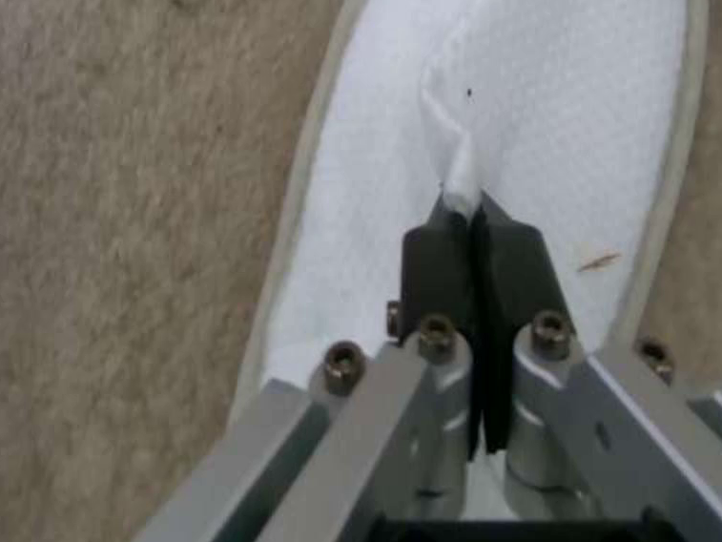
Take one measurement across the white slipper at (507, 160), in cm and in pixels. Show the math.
Real size ≈ 12.0 cm
Edges: (308, 110), (674, 203)
Apparent size = sqrt((674 - 308)^2 + (203 - 110)^2) = 378 px
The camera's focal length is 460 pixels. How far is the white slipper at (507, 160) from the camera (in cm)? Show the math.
Distance = focal length * real size / apparent size = 460 * 12.0 / 378 = 14.6 cm
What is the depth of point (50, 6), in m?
0.184
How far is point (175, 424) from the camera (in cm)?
14.4
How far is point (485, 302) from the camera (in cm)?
10.3
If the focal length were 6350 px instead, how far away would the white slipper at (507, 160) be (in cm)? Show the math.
Distance = focal length * real size / apparent size = 6350 * 12.0 / 378 = 201.6 cm
